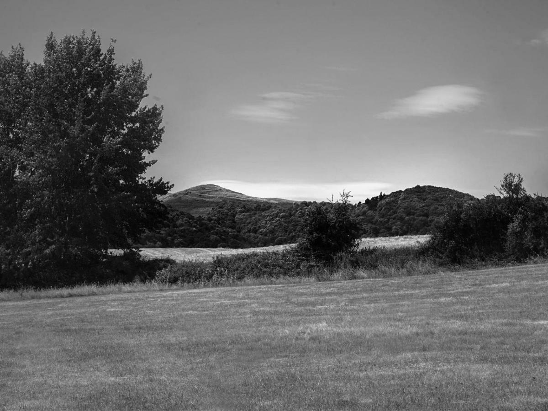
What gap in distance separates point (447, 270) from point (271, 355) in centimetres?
2084

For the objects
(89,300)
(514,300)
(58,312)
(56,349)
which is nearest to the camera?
(56,349)

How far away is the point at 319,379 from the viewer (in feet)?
28.1

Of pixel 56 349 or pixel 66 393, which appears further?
pixel 56 349

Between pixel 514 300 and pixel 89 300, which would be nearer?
pixel 514 300

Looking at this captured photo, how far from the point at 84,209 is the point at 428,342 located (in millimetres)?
32588

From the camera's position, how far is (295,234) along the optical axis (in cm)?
3950

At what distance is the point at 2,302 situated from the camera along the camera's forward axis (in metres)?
29.7

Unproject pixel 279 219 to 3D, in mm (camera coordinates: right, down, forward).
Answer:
(489, 1232, 51938)

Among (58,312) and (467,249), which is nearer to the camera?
(58,312)

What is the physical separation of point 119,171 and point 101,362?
31.8m

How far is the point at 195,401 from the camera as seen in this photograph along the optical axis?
7.87 metres

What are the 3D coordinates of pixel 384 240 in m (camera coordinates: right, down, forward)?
(7.79, 2.47, 42.81)

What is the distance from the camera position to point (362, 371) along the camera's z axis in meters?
8.98

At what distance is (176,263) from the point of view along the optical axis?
120 ft

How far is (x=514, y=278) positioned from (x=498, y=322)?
9.73 m

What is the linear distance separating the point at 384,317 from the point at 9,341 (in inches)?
347

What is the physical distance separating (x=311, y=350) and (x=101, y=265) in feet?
104

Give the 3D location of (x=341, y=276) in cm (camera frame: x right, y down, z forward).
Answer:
(336, 355, 3008)

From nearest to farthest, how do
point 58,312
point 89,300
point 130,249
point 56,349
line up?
point 56,349, point 58,312, point 89,300, point 130,249

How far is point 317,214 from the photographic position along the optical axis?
1368 inches

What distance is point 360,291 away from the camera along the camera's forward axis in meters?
21.9

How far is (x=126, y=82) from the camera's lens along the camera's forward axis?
139ft
